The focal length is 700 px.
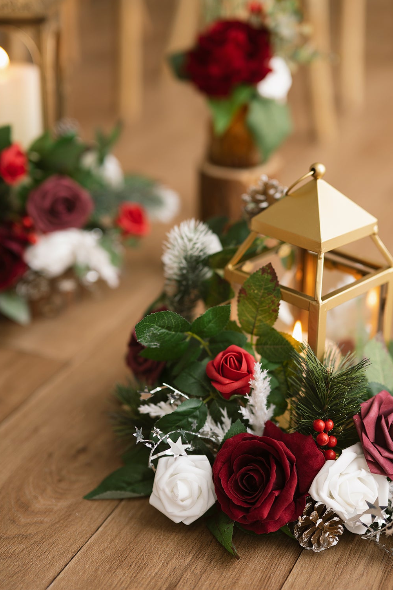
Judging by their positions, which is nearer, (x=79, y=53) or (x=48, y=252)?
(x=48, y=252)

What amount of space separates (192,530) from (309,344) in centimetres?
26

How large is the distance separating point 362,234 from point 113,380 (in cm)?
49

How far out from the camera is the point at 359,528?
77 centimetres

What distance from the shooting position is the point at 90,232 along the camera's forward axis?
1.30m

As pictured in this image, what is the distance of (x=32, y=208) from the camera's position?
1.21 m

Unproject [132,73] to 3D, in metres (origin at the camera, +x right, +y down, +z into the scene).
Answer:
(-0.20, -0.71, 2.22)

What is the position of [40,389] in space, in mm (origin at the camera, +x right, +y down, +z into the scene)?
(-244, 148, 1103)

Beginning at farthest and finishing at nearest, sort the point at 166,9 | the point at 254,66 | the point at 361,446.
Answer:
1. the point at 166,9
2. the point at 254,66
3. the point at 361,446

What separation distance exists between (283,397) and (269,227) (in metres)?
0.20

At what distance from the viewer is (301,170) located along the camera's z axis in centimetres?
186

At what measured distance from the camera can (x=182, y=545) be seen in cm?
80

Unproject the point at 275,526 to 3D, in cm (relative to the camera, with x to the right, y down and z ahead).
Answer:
(8, 25, 75)

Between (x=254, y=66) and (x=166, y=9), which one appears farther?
(x=166, y=9)

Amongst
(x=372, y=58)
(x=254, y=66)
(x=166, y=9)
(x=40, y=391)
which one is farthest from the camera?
(x=166, y=9)

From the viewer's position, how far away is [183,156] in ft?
6.51

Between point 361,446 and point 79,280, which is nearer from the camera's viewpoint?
point 361,446

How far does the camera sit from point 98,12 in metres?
3.35

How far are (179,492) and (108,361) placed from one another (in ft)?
1.44

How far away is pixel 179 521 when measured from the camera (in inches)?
31.2

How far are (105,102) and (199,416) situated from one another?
174 cm

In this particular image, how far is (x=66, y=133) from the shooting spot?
1.34m

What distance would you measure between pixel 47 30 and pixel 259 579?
1.00 meters
